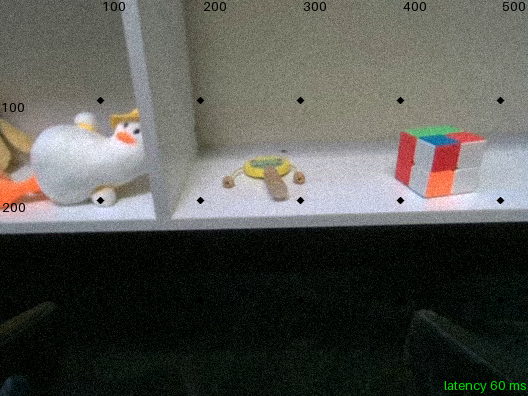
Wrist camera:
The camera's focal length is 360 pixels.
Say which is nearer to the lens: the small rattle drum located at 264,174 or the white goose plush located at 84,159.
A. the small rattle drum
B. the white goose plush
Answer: B. the white goose plush
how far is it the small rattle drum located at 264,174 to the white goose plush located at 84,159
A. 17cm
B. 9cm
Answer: A. 17cm
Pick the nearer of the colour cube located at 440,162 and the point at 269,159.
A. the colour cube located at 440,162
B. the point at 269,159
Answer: A. the colour cube located at 440,162
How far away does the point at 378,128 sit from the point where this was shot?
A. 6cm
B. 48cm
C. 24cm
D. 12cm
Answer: B. 48cm
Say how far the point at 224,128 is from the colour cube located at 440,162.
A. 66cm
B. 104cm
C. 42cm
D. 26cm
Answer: D. 26cm
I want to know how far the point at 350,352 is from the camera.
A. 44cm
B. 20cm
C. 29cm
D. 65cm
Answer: C. 29cm
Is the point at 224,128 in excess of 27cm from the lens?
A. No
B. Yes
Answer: B. Yes
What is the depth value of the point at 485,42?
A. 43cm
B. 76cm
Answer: A. 43cm
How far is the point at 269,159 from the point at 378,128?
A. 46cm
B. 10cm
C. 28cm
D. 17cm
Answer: D. 17cm
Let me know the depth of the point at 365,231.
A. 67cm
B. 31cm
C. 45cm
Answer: C. 45cm
